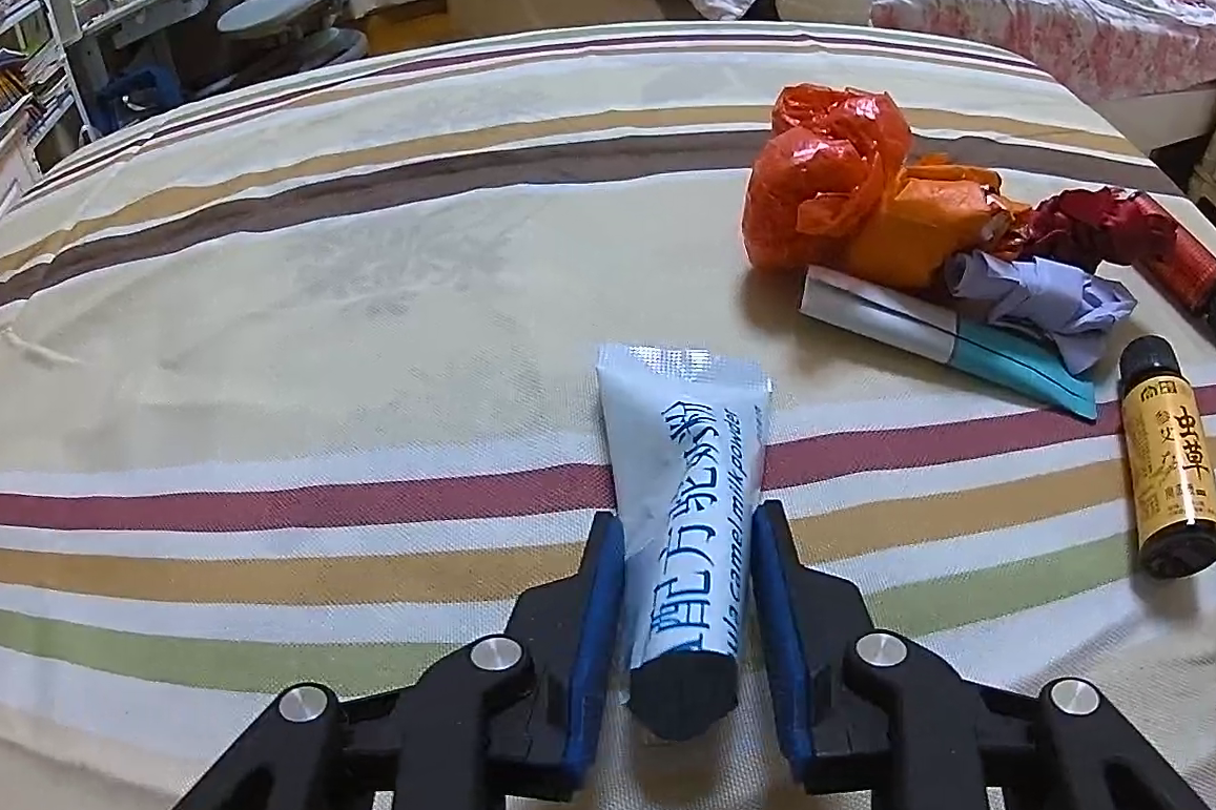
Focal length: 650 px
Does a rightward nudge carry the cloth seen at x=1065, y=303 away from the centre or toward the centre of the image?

away from the centre

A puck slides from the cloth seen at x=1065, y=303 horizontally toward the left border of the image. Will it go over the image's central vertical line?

yes

